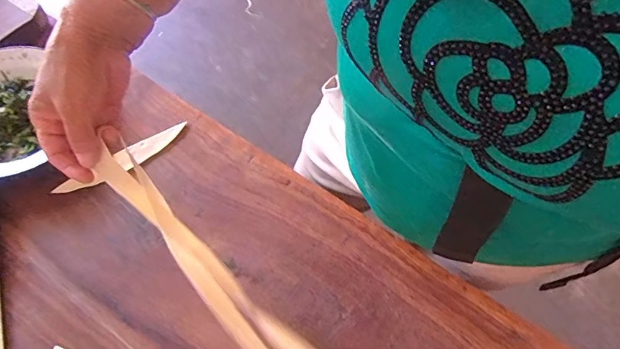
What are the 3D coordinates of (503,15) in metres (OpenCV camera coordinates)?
(0.072, -0.060, 0.160)

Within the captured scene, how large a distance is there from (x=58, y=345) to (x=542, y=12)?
0.498m

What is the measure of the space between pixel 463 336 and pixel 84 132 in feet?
1.414

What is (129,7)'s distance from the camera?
0.354 m

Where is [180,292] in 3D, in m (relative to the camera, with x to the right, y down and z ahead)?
(-0.141, 0.128, 0.466)

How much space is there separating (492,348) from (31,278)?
19.85 inches

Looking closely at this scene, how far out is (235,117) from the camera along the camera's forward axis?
1.348m

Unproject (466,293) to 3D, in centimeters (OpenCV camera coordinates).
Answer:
(18.1, 13.8, 49.4)

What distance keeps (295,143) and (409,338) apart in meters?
0.893

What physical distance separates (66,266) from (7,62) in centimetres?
29.9

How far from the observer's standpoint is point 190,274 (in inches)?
16.55

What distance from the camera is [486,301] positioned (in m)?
0.491

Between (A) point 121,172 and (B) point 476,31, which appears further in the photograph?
(A) point 121,172

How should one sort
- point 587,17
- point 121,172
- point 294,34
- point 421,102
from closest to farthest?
point 587,17, point 421,102, point 121,172, point 294,34

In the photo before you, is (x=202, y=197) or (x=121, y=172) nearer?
(x=121, y=172)

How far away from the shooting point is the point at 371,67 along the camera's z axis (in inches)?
8.38

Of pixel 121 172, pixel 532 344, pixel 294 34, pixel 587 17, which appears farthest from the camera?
pixel 294 34

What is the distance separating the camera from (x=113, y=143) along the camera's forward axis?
0.388m

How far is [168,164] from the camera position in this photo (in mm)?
543

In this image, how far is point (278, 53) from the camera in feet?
4.654

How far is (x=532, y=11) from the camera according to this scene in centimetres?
15.5

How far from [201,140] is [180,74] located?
951 mm

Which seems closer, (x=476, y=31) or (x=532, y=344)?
(x=476, y=31)
